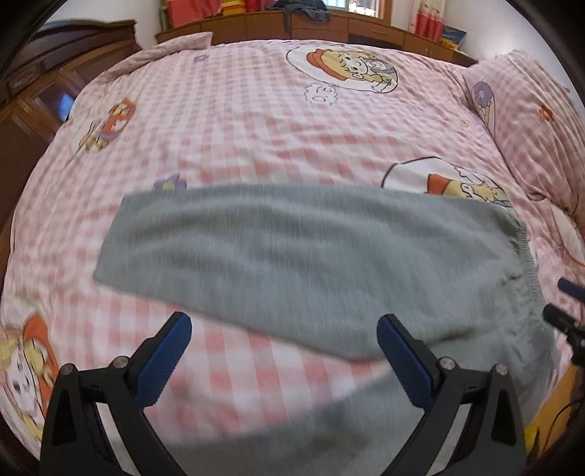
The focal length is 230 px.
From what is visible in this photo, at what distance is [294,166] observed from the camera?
0.278m

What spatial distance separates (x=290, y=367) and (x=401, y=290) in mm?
121

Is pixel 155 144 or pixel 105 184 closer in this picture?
pixel 105 184

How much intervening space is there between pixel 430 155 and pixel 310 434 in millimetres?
416

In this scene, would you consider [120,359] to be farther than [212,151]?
No

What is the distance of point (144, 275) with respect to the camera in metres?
0.202

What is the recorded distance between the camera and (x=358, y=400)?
0.132 metres

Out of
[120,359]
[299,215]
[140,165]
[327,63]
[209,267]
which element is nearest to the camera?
[120,359]

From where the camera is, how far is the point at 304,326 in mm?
170

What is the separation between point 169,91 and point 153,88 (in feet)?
0.235

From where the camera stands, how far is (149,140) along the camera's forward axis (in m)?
0.328

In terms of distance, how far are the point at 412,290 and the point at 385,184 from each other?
0.491ft

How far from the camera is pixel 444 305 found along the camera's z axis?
17.4cm

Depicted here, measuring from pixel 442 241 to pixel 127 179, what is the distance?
0.448 metres

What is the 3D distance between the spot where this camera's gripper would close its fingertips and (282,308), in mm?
52

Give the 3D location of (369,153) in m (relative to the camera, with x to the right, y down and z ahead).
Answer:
(0.128, -0.141, 0.291)

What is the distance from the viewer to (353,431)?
4.72 inches

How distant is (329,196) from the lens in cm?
24.8

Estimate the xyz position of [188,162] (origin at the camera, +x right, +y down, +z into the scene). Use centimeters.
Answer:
(-13.7, -12.7, 29.0)

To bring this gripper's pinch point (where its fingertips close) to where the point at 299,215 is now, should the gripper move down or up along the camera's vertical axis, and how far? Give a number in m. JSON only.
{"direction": "up", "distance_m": 0.070}

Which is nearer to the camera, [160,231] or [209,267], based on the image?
[209,267]

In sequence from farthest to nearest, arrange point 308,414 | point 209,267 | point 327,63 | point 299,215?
point 327,63, point 299,215, point 209,267, point 308,414

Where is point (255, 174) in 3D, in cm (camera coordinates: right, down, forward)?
(-3.5, -9.7, 27.5)

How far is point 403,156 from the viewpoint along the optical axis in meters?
0.291

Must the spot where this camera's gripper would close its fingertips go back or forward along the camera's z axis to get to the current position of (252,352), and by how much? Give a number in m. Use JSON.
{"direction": "forward", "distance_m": 0.032}

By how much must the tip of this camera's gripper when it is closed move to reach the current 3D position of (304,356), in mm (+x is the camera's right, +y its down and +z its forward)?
(17, 48, 30)

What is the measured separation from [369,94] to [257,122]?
328 millimetres
